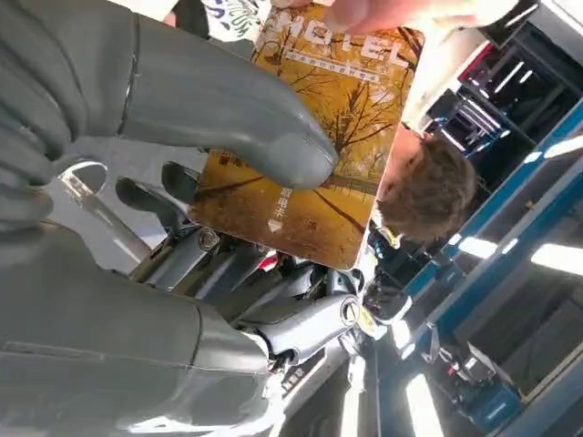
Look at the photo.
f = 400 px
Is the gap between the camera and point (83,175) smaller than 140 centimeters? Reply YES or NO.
NO

